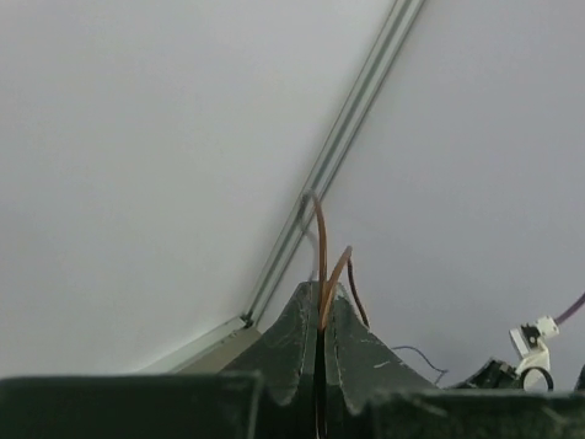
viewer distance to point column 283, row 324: 4.2 inches
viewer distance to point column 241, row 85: 19.7 inches
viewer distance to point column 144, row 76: 15.5 inches
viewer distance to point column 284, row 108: 23.3 inches
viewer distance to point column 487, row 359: 26.9 inches
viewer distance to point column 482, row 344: 27.1 inches
